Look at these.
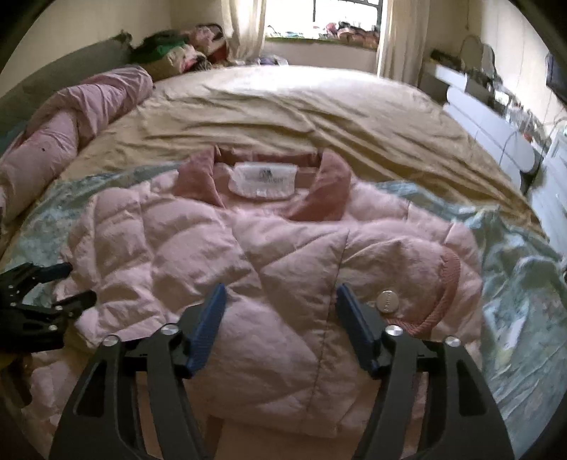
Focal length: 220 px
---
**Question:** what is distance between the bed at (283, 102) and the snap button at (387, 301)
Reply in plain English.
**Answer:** The direct distance between the bed at (283, 102) and the snap button at (387, 301) works out to 59.5 cm.

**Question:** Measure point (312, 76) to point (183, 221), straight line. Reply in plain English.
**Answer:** The vector from point (312, 76) to point (183, 221) has a length of 103.2 cm.

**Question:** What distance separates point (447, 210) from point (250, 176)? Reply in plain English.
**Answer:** Point (447, 210) and point (250, 176) are 31.1 cm apart.

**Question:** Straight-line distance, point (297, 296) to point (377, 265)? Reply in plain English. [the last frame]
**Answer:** The distance of point (297, 296) from point (377, 265) is about 5.8 cm.

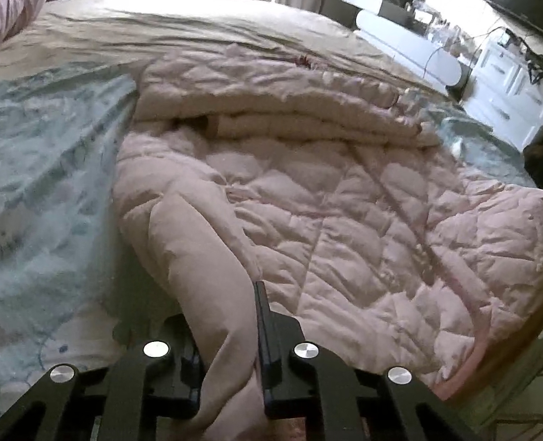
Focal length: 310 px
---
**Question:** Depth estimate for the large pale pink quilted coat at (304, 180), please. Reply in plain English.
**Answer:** The large pale pink quilted coat at (304, 180) sits 32.3 cm from the camera.

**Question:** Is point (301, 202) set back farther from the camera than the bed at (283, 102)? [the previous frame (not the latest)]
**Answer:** No.

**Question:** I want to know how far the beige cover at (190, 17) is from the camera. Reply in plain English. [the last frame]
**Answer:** The range from the camera to the beige cover at (190, 17) is 86.2 cm.

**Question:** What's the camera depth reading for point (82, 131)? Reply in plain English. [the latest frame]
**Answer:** The image puts point (82, 131) at a depth of 34.5 cm.

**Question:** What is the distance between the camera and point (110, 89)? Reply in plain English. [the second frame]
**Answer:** The range from the camera to point (110, 89) is 43.3 cm.

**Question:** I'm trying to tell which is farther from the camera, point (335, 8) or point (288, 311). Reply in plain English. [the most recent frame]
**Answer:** Of point (335, 8) and point (288, 311), the one farther from the camera is point (335, 8).

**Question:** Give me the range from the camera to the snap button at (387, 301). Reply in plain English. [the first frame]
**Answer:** The camera is separated from the snap button at (387, 301) by 12.5 cm.

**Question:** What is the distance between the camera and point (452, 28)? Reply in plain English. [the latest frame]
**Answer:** Point (452, 28) is at a depth of 161.7 cm.

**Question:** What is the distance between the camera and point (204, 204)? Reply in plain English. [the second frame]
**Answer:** From the lens, point (204, 204) is about 14.3 cm away.

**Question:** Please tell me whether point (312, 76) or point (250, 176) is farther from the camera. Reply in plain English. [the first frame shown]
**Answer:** Of point (312, 76) and point (250, 176), the camera is farther from point (312, 76).

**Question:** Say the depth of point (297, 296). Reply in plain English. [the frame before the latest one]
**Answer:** Looking through the camera, point (297, 296) is about 13.2 cm away.

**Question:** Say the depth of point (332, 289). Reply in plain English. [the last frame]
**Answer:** From the lens, point (332, 289) is about 21.9 cm away.

